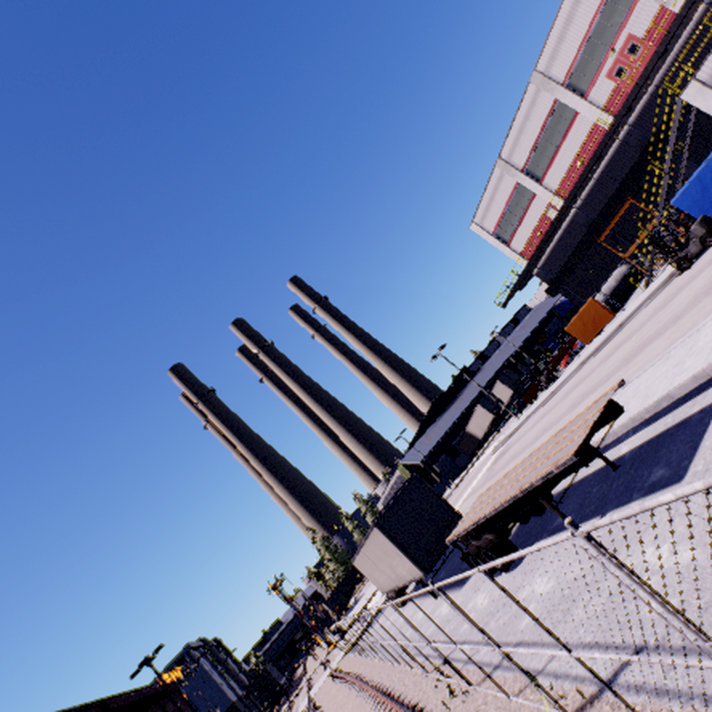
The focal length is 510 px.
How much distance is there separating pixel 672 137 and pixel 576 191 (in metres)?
10.8

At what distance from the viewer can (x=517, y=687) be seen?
835cm

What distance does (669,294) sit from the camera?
22079 millimetres

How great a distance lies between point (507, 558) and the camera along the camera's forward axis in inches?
168

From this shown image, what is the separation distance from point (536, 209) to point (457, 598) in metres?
32.9

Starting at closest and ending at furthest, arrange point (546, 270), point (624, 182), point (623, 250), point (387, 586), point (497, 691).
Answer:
point (497, 691) < point (387, 586) < point (624, 182) < point (623, 250) < point (546, 270)

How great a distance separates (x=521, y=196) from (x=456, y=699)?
39365 millimetres

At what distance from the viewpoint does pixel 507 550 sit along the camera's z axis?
1487 centimetres

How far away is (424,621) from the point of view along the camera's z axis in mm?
21923

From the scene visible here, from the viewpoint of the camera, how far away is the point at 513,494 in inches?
479

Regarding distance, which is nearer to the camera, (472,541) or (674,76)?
(472,541)

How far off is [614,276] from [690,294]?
2140 centimetres

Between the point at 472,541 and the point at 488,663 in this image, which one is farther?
the point at 472,541

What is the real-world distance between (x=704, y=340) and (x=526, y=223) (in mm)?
34665

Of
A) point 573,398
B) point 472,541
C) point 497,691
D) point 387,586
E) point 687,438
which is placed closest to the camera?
point 497,691

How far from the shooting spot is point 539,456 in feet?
41.4

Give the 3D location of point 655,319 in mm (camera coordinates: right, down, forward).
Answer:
(12876, -1586, 20823)

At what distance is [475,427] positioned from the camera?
241 feet

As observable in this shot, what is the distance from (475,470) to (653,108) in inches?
1552

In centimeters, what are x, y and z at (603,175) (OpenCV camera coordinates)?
(1836, -1335, 3506)

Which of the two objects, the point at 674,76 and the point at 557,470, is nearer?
the point at 557,470

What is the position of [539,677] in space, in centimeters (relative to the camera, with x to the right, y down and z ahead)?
(277, 470, 792)

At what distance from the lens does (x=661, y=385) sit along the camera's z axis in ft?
39.2
